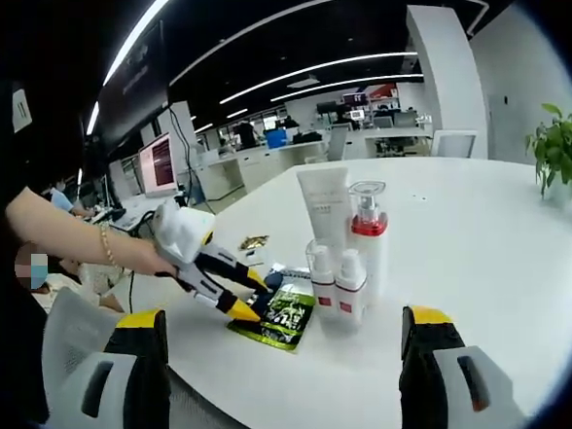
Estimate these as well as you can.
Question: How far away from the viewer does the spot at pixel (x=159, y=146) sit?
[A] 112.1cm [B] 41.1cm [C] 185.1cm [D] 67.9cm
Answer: [D] 67.9cm

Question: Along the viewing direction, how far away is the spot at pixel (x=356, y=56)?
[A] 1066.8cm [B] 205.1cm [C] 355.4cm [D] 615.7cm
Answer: [C] 355.4cm

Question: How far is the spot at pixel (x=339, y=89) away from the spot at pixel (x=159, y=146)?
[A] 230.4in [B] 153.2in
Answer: [A] 230.4in

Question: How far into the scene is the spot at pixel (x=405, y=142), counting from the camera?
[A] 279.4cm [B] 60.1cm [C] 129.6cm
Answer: [A] 279.4cm

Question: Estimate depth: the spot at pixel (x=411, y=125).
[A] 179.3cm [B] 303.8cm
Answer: [B] 303.8cm

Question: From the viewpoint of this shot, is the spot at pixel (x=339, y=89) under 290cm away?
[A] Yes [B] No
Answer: [B] No

